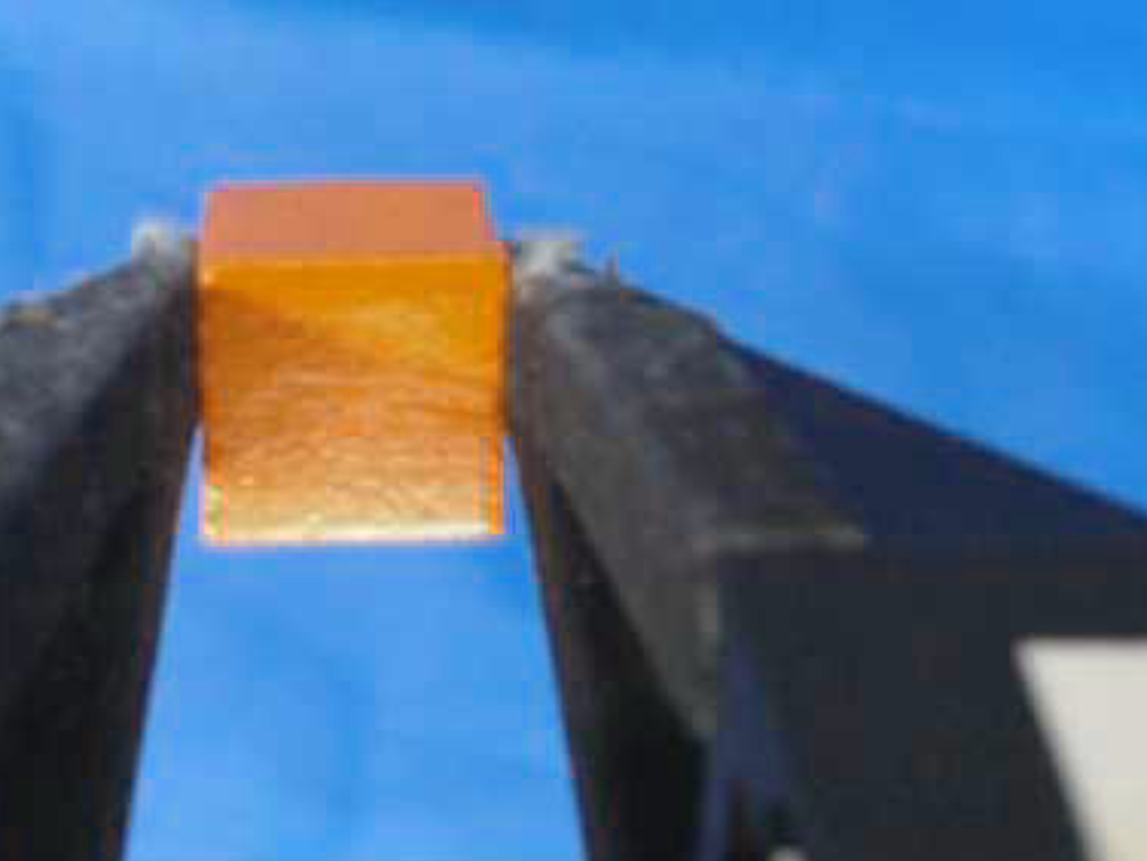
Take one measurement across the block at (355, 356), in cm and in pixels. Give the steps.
Real size ≈ 2.9 cm
Edge pixels: (355, 181), (355, 541)
Size in the image = 541 − 181 = 360 px
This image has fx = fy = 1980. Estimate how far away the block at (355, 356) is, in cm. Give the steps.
Distance from the camera = focal length × real size / size in the image = 1980 × 2.9 / 360 = 15.9 cm
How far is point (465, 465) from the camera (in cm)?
15.9
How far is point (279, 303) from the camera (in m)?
0.15
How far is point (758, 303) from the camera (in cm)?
36.0
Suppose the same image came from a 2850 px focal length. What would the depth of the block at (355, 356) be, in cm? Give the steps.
Distance from the camera = focal length × real size / size in the image = 2850 × 2.9 / 360 = 23.0 cm
